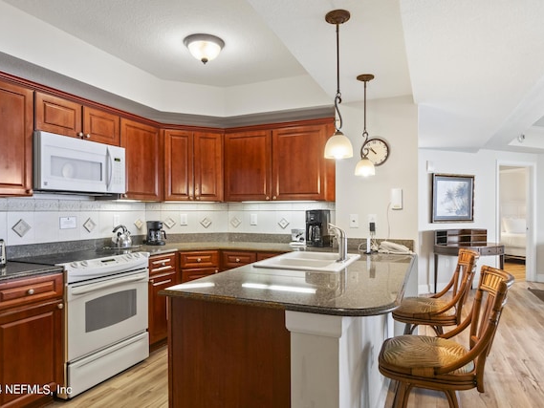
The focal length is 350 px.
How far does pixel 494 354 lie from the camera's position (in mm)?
3108

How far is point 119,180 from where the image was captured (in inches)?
121

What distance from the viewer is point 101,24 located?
2.57 metres

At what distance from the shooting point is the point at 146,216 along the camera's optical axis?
3838 mm

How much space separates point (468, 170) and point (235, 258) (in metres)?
4.38

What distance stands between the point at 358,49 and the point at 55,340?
2674 mm

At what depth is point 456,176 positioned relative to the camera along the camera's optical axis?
5.64 metres

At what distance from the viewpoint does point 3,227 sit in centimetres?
256

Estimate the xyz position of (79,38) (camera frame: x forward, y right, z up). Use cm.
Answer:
(280, -152, 131)

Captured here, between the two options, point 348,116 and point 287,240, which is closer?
point 348,116

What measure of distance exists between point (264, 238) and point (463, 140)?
3.05 m

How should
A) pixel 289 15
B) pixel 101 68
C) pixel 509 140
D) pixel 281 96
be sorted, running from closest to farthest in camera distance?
pixel 289 15 < pixel 101 68 < pixel 281 96 < pixel 509 140

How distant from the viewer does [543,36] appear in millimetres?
1780

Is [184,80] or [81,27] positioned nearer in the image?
[81,27]

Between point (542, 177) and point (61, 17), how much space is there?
7151 mm

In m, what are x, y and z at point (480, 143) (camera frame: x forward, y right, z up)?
(5.00, 2.94, 0.85)

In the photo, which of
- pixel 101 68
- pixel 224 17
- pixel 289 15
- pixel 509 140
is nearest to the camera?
pixel 289 15

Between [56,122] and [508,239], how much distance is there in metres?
8.60

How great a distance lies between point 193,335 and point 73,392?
1.39 m

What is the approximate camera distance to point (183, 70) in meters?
3.42

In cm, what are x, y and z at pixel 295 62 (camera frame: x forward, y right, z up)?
(324, 22, 129)

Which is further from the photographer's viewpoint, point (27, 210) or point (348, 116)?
point (348, 116)

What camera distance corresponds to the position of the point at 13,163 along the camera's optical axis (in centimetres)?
237
